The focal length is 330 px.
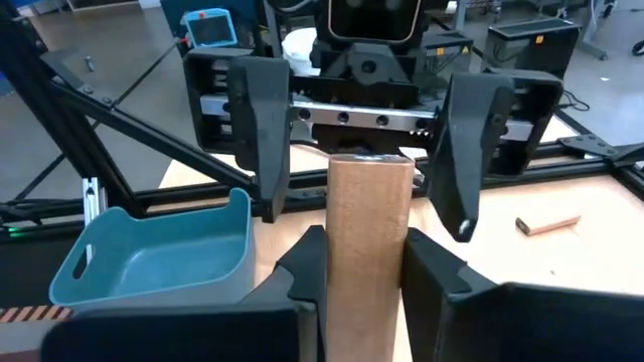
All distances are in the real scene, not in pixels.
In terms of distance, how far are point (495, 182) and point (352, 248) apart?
0.45m

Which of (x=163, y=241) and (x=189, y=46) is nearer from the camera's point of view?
(x=163, y=241)

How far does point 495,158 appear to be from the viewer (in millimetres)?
180

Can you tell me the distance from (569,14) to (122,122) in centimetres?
411.6

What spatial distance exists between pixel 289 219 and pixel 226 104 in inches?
13.01

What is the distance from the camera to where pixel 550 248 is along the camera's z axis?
39.4 centimetres

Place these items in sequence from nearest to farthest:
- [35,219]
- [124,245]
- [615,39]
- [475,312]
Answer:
[475,312] < [124,245] < [35,219] < [615,39]

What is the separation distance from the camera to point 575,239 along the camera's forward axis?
400mm

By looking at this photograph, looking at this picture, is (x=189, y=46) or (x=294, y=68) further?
(x=189, y=46)

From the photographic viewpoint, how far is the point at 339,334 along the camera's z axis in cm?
10.4

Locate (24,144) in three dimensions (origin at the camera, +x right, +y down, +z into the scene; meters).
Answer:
(-2.332, -0.301, 2.521)

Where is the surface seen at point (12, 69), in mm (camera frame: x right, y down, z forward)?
(-313, -114, 326)

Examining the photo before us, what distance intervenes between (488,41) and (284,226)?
6.972 feet

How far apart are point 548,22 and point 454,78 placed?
7.886 ft

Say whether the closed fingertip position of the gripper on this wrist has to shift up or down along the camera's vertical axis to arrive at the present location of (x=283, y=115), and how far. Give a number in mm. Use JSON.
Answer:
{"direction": "up", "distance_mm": 47}

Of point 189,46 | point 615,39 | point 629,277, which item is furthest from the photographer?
point 615,39

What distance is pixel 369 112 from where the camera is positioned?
0.520ft

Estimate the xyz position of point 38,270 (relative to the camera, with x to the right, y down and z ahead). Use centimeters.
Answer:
(-39.9, 12.4, 45.3)

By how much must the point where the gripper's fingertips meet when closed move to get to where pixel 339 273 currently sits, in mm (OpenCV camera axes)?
(-5, 9, -10)

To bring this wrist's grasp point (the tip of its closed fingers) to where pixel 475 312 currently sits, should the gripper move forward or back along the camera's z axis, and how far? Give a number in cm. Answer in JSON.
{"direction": "back", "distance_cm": 5.5}

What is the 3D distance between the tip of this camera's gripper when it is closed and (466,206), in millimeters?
42

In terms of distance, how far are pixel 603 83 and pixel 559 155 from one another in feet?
8.31

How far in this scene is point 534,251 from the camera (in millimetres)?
392

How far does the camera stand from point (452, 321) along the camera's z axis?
6.1 cm

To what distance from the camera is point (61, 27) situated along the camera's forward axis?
504.6 cm

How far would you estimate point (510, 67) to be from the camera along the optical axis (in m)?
1.97

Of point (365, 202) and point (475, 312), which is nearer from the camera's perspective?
point (475, 312)
